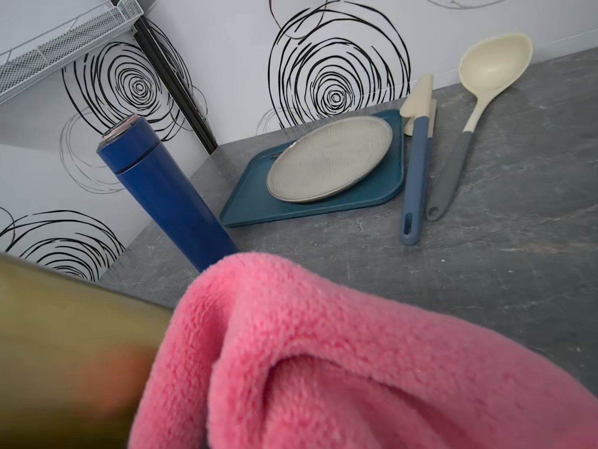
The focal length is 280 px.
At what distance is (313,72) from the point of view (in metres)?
0.619

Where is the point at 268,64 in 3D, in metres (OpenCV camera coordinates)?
(-0.075, -0.352, 0.645)

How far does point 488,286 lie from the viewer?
0.253m

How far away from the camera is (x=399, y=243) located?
0.317 meters

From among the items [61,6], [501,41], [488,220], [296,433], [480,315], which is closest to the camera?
[296,433]

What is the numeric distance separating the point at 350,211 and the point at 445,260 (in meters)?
0.128

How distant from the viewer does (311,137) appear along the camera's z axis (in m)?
0.530

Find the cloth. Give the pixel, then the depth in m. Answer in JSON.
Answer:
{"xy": [338, 360], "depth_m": 0.065}

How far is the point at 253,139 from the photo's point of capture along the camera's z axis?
733mm

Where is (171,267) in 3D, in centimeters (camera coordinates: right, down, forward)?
(-23.1, 7.1, 46.8)

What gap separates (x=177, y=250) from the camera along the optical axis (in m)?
0.499

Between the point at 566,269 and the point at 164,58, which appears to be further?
the point at 164,58

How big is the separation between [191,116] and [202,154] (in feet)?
0.368

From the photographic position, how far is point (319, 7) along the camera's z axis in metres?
0.531

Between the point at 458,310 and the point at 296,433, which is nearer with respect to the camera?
the point at 296,433

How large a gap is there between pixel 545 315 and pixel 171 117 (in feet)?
2.788

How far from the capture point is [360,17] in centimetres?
52.2

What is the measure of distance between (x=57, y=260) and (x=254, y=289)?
71.3 cm
